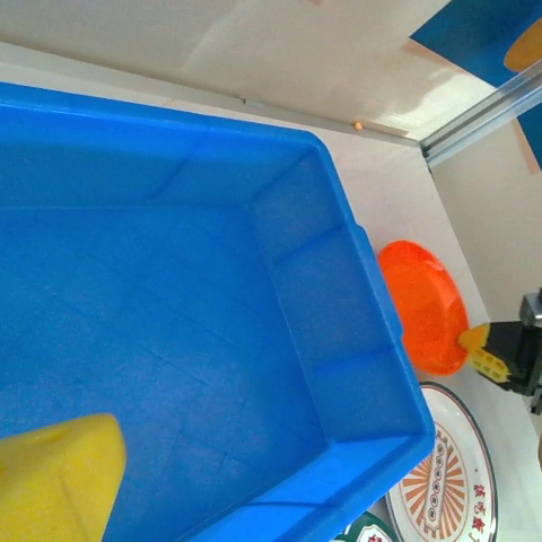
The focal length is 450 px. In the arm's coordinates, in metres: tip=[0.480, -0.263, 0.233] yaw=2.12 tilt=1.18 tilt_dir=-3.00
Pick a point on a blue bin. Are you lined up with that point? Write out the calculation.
Blue bin: at (171, 273)
Going straight down, the gripper lands at: (52, 501)
Offset right in the image ≈ 0.033 m
Offset up in the image ≈ 0.146 m
Image right, in the arm's axes = (cos(yaw), sin(yaw)) = (cos(2.12), sin(2.12)) = (-0.522, 0.853)
Image up, in the arm's axes = (-sin(yaw), cos(yaw)) = (-0.853, -0.522)
Move = offset right * image right + offset up * image up = 0.033 * (-0.522, 0.853) + 0.146 * (-0.853, -0.522) = (-0.142, -0.048) m
New position = tip + move = (0.480, -0.263) + (-0.142, -0.048) = (0.338, -0.311) m
Distance to move = sqrt((-0.142)^2 + (-0.048)^2) = 0.150 m
Lined up (within 0.02 m)? 0.150 >= 0.02, so no
